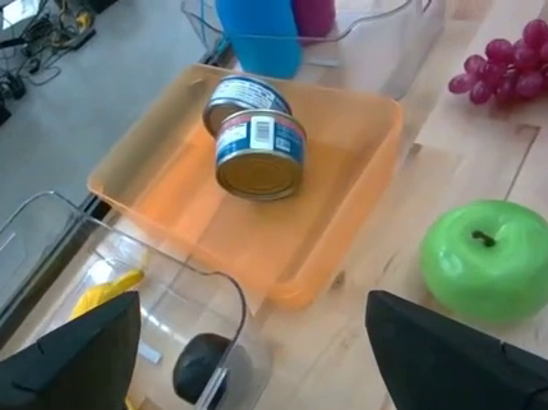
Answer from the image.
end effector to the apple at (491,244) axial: 0.134 metres
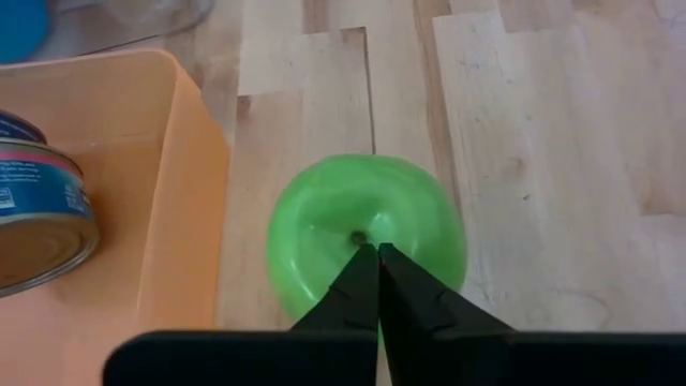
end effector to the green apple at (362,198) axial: 0.017 metres
